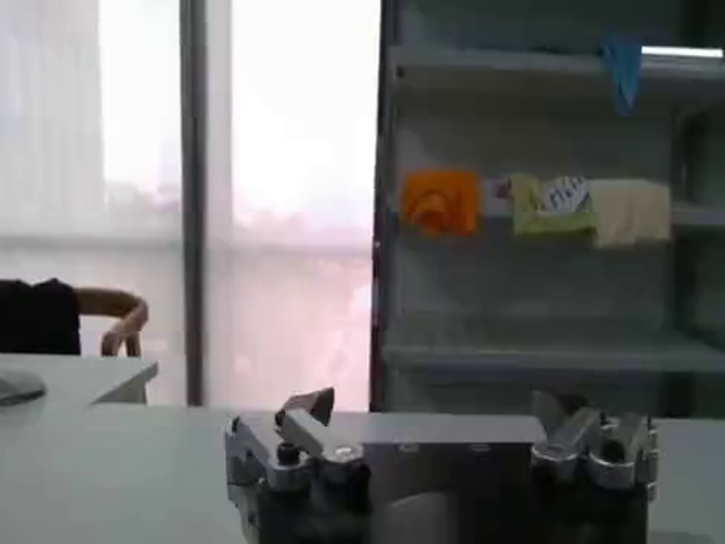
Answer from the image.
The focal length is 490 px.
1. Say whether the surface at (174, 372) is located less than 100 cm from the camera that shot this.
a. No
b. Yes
a
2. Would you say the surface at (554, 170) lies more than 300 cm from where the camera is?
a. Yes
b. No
b
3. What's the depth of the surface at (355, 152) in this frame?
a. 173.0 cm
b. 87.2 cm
a
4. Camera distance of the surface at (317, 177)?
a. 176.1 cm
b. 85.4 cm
a
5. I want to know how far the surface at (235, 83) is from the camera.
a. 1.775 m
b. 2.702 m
a
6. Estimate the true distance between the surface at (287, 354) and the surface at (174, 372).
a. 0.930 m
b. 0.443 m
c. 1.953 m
b
